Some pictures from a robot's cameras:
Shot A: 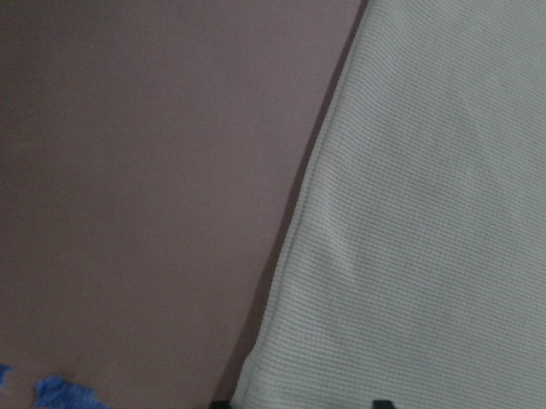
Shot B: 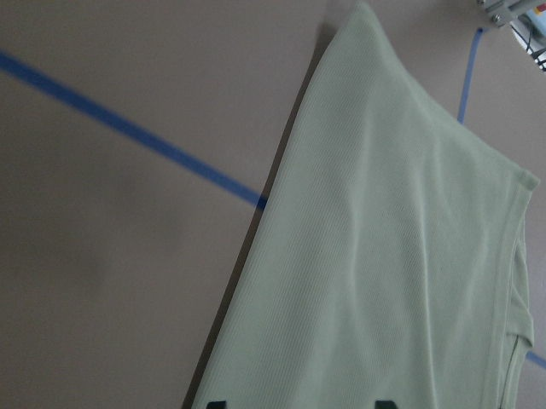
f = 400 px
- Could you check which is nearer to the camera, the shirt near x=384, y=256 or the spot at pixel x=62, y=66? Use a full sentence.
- Looking at the shirt near x=384, y=256 and the spot at pixel x=62, y=66, what sits nearer the lens is the spot at pixel x=62, y=66.
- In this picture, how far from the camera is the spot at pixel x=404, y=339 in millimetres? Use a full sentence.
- The spot at pixel x=404, y=339 sits 330 millimeters from the camera.
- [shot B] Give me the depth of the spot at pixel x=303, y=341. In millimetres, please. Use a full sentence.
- The depth of the spot at pixel x=303, y=341 is 278 millimeters.
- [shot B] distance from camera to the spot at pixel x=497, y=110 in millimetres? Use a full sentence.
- Seen from the camera, the spot at pixel x=497, y=110 lies at a depth of 473 millimeters.
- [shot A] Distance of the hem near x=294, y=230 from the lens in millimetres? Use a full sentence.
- From the lens, the hem near x=294, y=230 is about 172 millimeters away.
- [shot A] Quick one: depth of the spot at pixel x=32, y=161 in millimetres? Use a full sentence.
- The camera depth at the spot at pixel x=32, y=161 is 146 millimeters.
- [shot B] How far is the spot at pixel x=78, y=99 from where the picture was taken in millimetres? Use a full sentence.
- Judging by eye, the spot at pixel x=78, y=99 is 223 millimeters from the camera.
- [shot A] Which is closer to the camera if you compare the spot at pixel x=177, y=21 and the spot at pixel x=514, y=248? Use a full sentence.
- For the spot at pixel x=177, y=21 versus the spot at pixel x=514, y=248, closer to the camera is the spot at pixel x=177, y=21.
